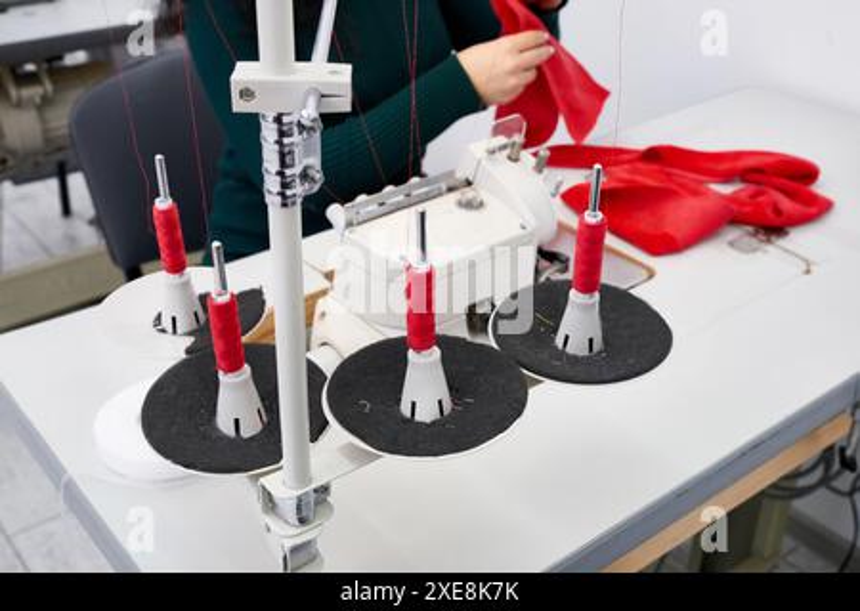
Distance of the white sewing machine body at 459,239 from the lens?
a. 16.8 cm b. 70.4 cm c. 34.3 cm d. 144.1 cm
d.
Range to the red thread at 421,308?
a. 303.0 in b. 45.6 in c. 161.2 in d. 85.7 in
b.
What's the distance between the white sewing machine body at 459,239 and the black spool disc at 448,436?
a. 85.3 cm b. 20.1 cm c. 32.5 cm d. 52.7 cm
c.
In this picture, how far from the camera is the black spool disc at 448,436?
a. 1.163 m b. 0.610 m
a.
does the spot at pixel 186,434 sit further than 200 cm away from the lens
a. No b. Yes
a.
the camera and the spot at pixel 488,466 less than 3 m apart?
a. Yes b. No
a.
